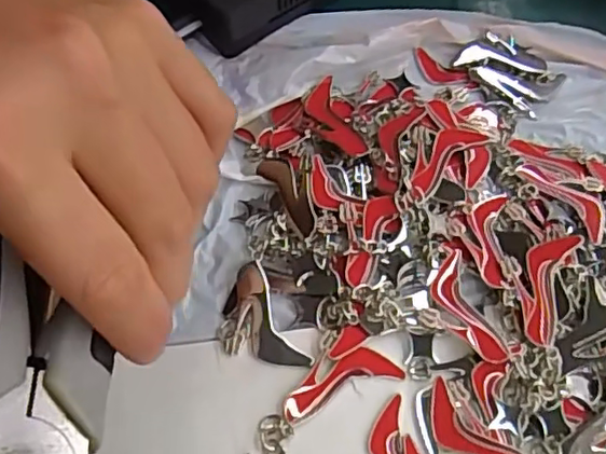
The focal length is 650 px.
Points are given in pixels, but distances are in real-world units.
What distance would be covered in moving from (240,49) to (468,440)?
8.07 inches

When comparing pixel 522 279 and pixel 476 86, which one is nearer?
pixel 522 279

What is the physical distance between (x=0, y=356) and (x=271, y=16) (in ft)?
0.720

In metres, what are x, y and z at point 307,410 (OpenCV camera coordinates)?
(0.002, 0.067, 0.245)

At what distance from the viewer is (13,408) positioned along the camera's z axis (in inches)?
5.73

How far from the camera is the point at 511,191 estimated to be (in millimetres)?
284

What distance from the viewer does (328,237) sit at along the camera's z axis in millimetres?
269

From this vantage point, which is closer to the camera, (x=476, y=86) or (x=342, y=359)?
(x=342, y=359)

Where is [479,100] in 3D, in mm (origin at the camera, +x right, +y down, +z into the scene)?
(85, -61, 307)

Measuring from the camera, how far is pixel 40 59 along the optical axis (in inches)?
5.16

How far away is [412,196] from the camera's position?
27.2 centimetres

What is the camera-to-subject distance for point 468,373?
0.812 feet

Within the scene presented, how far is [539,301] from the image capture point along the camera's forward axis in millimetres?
252

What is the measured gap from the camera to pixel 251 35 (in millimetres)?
314

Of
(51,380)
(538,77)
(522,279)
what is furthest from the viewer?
(538,77)

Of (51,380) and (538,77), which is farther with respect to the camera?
(538,77)

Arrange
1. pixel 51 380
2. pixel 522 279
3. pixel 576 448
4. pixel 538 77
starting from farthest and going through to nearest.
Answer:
pixel 538 77, pixel 522 279, pixel 576 448, pixel 51 380

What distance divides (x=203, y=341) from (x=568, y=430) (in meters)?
0.139

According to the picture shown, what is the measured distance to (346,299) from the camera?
259 millimetres

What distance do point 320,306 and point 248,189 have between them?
0.063 m

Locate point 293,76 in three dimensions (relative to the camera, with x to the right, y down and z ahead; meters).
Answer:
(-0.004, -0.070, 0.296)

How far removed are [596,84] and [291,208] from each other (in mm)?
167

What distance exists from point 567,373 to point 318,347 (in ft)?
0.308
